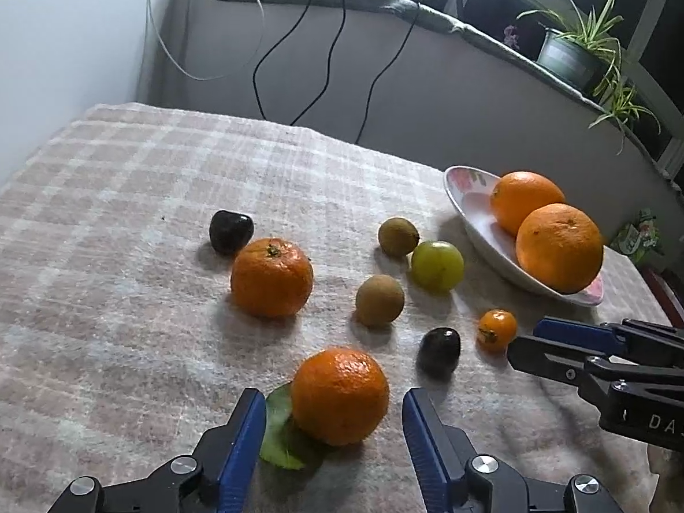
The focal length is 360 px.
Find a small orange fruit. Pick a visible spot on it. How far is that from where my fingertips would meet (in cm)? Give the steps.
Where the fingertips would meet: at (334, 398), depth ≈ 13.1 cm
Small orange fruit: at (339, 391), depth ≈ 11.7 cm
Ahead = object depth - fingertip depth = 11.7 - 13.1 = -1.4 cm
Right of the fingertips ≈ 0.2 cm
Down from the fingertips ≈ -0.6 cm
Straight-line distance = √(ahead² + right² + down²) = √((-1.4)² + 0.2² + (-0.6)²) = 1.5 cm
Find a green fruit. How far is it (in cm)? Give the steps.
Location: (435, 264)
Edge pixels: (437, 241), (437, 291)
Span in pixels = 291 - 241 = 50 px
True span ≈ 3.1 cm
Distance = focal length × true span / span in pixels = 360 × 3.1 / 50 = 22.3 cm
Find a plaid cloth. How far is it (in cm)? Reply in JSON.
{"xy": [76, 337], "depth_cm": 12.8}
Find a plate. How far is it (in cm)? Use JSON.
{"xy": [468, 186], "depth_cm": 30.6}
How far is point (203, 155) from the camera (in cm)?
25.1
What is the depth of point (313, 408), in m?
0.12
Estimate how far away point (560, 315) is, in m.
0.26
